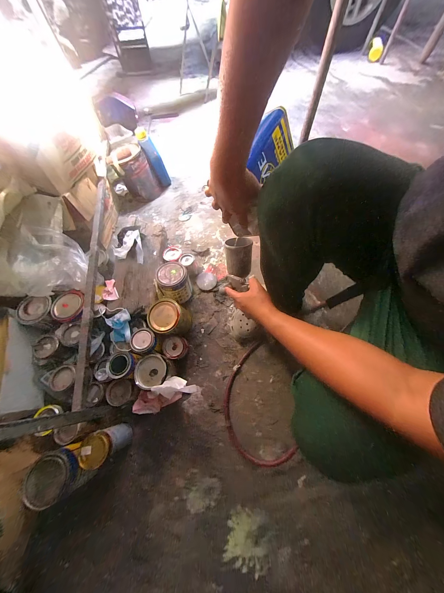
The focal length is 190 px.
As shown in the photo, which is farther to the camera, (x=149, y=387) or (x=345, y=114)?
(x=345, y=114)

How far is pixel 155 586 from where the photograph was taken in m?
0.43

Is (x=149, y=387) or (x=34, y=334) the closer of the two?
(x=149, y=387)

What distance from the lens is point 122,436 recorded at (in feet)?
1.77

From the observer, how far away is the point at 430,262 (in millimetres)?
211

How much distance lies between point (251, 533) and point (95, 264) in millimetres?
863

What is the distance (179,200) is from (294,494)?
119.4cm

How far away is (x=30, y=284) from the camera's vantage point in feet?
1.92

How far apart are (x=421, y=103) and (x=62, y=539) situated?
2.51 m

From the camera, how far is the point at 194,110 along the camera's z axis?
1423 millimetres

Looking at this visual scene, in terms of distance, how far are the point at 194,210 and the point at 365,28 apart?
2111 millimetres

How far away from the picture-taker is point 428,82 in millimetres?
1328

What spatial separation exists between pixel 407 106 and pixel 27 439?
242.7 cm

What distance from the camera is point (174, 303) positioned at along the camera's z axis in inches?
23.21

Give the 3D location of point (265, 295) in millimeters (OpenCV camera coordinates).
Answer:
(101, -3, 451)

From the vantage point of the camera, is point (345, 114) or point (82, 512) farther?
point (345, 114)

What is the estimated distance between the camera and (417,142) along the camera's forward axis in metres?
1.11

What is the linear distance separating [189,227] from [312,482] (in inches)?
38.87

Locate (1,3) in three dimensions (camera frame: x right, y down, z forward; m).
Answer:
(-1.576, -2.086, 1.379)

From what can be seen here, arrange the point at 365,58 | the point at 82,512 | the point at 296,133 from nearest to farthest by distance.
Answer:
the point at 82,512, the point at 296,133, the point at 365,58

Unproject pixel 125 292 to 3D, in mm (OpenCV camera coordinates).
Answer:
(-321, -13, 643)

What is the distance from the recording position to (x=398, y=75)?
139.5 cm

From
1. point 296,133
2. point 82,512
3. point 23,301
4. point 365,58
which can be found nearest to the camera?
point 82,512
